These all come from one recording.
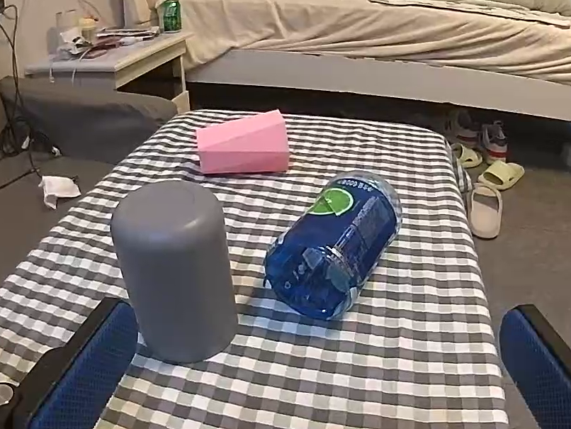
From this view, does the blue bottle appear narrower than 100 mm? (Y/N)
Y

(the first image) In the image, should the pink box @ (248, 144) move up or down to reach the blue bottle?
down

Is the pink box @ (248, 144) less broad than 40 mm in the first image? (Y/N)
N

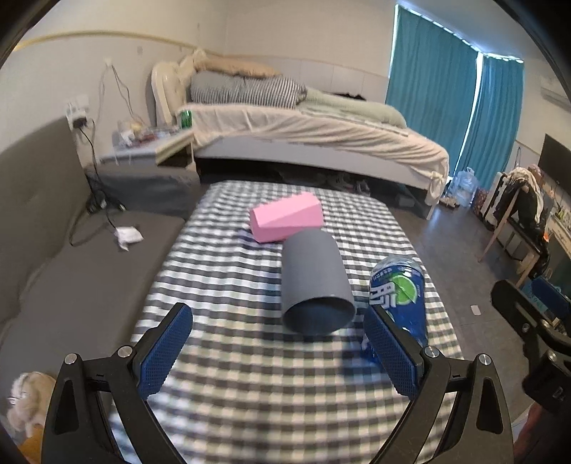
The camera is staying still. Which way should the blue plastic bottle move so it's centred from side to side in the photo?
left

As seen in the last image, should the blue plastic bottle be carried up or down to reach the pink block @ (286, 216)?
up

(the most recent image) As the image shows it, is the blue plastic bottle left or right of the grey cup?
right

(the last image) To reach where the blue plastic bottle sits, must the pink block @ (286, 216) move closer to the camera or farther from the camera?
closer

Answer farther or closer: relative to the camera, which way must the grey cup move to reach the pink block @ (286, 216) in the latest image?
farther

